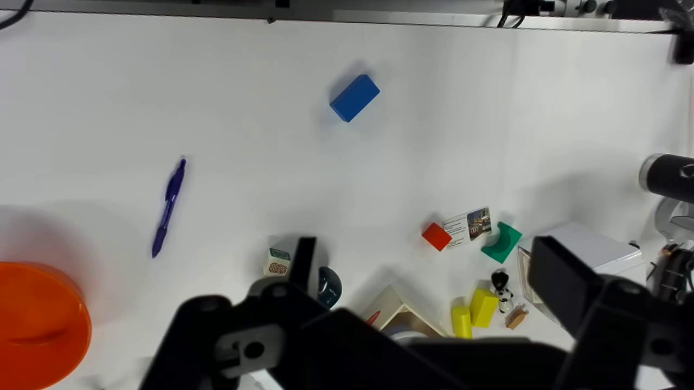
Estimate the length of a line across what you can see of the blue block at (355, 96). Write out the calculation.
True size ≈ 6.2 cm
Endpoints: (338, 114), (371, 81)
Size in the image = √((371 - 338)² + (114 - 81)²) = 47 px
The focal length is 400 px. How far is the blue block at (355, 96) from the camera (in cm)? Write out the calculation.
Depth = focal length · true size / size in the image = 400 · 6.2 / 47 = 52.8 cm
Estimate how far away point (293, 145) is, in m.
0.55
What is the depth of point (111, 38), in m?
0.47
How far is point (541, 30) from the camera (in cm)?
60.0
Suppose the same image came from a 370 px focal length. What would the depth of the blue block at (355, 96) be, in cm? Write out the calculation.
Depth = focal length · true size / size in the image = 370 · 6.2 / 47 = 48.8 cm
